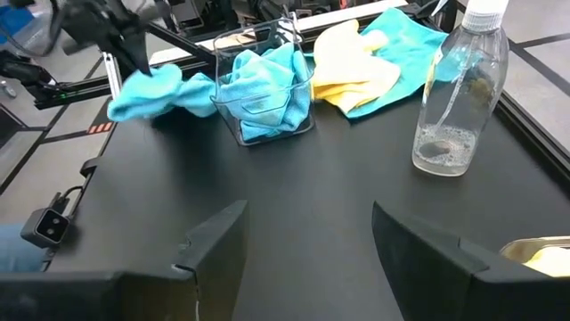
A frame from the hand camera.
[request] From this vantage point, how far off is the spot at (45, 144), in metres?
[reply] 2.185 m.
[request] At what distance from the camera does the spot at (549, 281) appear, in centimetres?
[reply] Its depth is about 4.3 cm.
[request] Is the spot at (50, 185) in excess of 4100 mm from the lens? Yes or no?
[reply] No.
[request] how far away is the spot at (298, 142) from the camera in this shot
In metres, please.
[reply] Looks like 0.503 m.
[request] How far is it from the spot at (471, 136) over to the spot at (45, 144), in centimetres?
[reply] Looks like 276.3 cm.
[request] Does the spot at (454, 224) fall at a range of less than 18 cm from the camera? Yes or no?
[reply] No.
